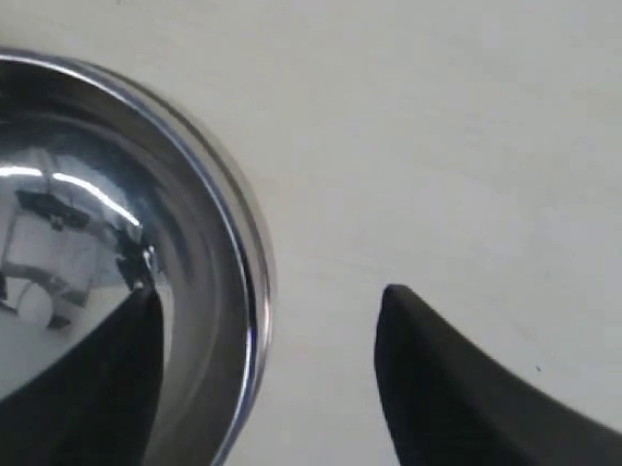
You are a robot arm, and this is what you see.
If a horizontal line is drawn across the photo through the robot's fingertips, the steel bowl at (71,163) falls above it.
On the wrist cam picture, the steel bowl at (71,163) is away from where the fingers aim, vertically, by 2.1 cm up.
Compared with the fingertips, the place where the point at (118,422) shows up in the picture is lower.
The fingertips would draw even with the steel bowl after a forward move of 5.2 cm.
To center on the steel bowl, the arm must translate left.
